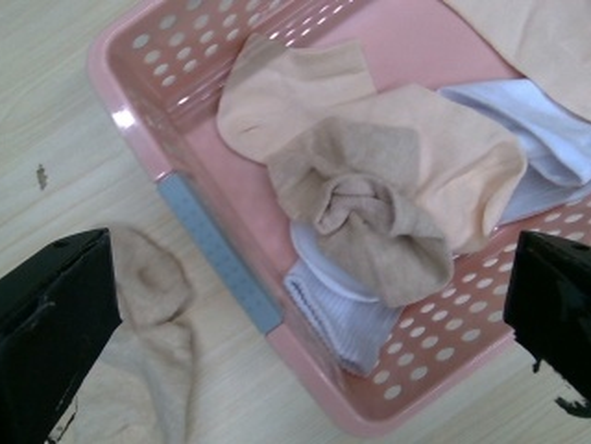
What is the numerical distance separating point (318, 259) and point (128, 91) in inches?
5.29

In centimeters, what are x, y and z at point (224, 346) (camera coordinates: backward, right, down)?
(-25.4, -4.6, 8.0)

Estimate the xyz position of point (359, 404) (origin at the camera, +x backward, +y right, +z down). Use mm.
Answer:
(-184, 29, 83)

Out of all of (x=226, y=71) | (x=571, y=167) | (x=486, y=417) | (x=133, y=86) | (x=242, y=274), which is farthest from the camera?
(x=486, y=417)

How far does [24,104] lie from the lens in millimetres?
244

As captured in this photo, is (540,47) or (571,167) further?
(540,47)

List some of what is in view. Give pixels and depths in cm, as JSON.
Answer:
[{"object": "beige sock", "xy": [148, 369], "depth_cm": 25.0}, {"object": "rolled tan sock", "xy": [372, 222], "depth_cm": 20.8}, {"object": "white sock", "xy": [554, 147], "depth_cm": 22.2}]

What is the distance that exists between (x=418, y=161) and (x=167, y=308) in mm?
175

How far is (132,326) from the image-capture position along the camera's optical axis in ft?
0.815

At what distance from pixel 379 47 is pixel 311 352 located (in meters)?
0.190

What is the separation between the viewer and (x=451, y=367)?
0.590 ft

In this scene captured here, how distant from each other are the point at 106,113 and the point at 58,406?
8.65 inches

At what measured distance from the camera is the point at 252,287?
0.557 feet

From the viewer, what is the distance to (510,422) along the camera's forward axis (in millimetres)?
268

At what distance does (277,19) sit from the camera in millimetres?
242

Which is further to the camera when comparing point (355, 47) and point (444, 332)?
point (355, 47)

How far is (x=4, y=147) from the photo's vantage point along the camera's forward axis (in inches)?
9.58

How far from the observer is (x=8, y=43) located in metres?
0.243
